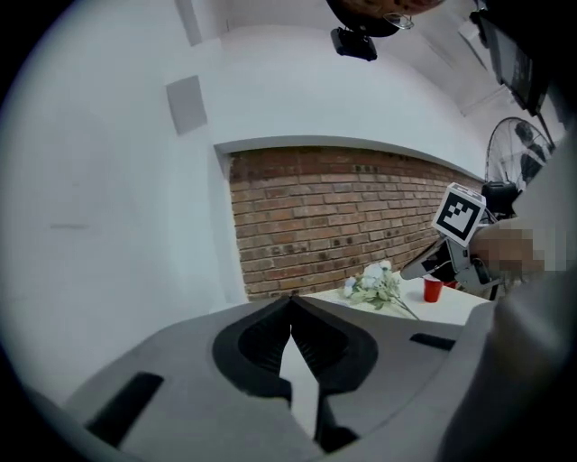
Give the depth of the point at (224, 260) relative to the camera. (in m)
The depth is 0.520 m.
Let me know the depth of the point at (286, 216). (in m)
0.676 m or so.
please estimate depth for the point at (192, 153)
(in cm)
The point at (192, 153) sits about 43.4 cm away.
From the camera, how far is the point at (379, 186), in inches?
The camera is 29.2 in from the point at (379, 186).
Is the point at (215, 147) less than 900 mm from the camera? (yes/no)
Yes.
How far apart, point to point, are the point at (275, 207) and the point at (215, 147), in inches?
I'd say 15.9 in.
